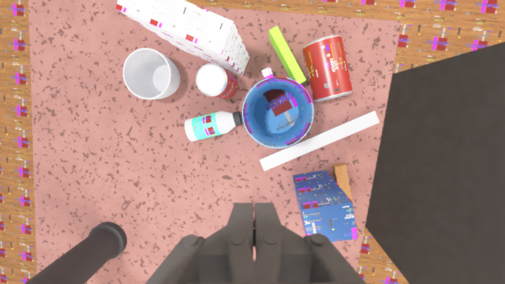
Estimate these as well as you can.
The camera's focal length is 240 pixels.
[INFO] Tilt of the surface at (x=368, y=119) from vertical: 89°
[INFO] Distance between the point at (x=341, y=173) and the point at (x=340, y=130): 9cm
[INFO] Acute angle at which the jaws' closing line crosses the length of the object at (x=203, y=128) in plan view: 13°
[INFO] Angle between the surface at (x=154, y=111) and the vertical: 90°
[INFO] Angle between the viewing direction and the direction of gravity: 9°
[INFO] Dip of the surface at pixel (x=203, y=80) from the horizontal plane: 0°
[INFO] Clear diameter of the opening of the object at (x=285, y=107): 10cm
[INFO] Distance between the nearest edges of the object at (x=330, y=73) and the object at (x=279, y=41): 1cm
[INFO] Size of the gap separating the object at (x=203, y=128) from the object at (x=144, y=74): 6cm
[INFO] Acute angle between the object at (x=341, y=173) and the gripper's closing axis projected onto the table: 78°
